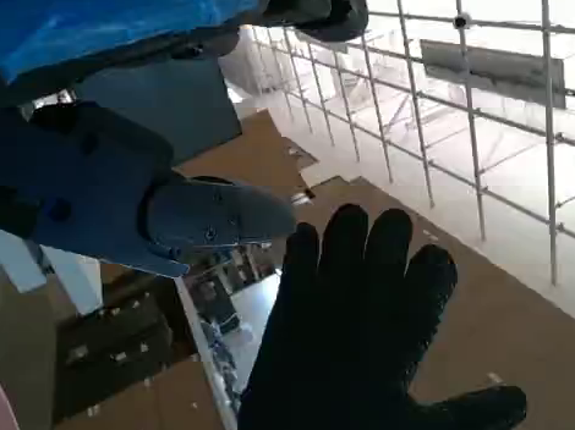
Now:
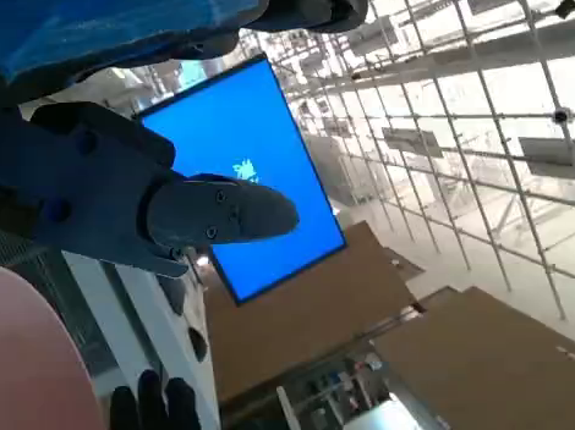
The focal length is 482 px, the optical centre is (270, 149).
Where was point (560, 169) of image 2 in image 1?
[452, 73]
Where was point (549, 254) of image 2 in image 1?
[430, 151]
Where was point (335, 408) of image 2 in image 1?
[225, 281]
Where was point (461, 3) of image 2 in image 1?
out of view
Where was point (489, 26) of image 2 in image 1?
out of view
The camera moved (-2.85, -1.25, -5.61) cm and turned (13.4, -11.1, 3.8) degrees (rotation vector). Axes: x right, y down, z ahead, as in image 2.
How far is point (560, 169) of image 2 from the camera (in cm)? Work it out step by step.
In image 1: (452, 73)
Lens distortion: small
Corrected for the turn = (452, 73) rotated by (-13.4, 11.1, -3.8) degrees = (563, 169)
Parallax in x = 563 − 560 = 3 px, too small to triangulate
Estimated depth ≈ 327.2 cm
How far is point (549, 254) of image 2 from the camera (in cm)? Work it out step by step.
In image 1: (430, 151)
Lens distortion: small
Corrected for the turn = (430, 151) rotated by (-13.4, 11.1, -3.8) degrees = (553, 256)
Parallax in x = 553 − 549 = 4 px, too small to triangulate
Estimated depth ≈ 360.6 cm
